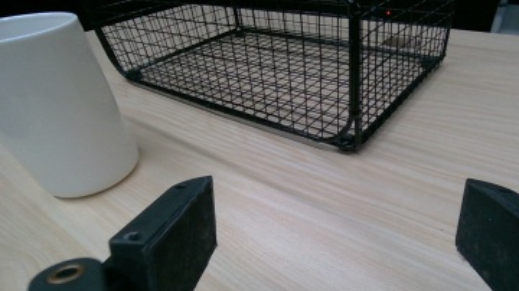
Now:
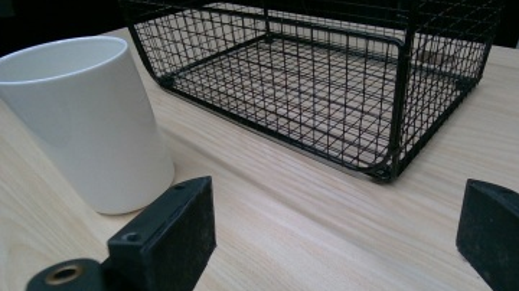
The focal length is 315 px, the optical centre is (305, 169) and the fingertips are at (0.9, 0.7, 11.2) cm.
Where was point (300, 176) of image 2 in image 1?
[267, 151]
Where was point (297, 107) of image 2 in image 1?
[261, 93]
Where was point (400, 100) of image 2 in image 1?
[355, 70]
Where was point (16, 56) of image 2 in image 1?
out of view
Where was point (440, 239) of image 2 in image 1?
[405, 199]
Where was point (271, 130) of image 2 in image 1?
[238, 111]
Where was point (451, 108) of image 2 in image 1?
[415, 83]
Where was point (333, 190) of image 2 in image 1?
[300, 162]
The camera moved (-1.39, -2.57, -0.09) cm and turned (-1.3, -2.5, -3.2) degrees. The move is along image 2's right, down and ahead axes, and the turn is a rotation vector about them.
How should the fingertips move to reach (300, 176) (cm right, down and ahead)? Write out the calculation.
In image 1: (267, 151)
Lens distortion: small
With the camera's turn undone = (267, 151) rotated by (1.3, 2.5, 3.2) degrees = (282, 142)
Parallax in y = 142 - 176 = -34 px
Pixels from centre = 142 - 169 = -27 px
Depth = (focal length * move down - pixels from centre * move ahead) / parallax = (315 * (-2.57) - (-27) * (-0.09)) / (-34) = (-809.55 - 2.43) / (-34) = -811.98 / (-34) = 23.9 cm
Right of the camera = (x - centre x) * depth / focal length = (300 - 305) * 23.9 / 315 = -0.4 cm
Down from the camera = (y - centre y) * depth / focal length = (176 - 169) * 23.9 / 315 = 0.5 cm
Offset = (right, down, depth) - fingertips = (-0.4, 0.5, 23.9) - (0.9, 0.7, 11.2) = (-1.3, -0.2, 12.7) cm
Between the fingers? no
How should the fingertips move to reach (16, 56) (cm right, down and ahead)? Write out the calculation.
In image 1: out of view, so can't triangulate
Estimated depth ~ 18.6 cm
Right of the camera = (x - centre x) * depth / focal length = (16 - 305) * 18.6 / 315 = -17.1 cm
Down from the camera = (y - centre y) * depth / focal length = (56 - 169) * 18.6 / 315 = -6.7 cm
Offset = (right, down, depth) - fingertips = (-17.1, -6.7, 18.6) - (0.9, 0.7, 11.2) = (-18.0, -7.4, 7.4) cm
Between the fingers? no
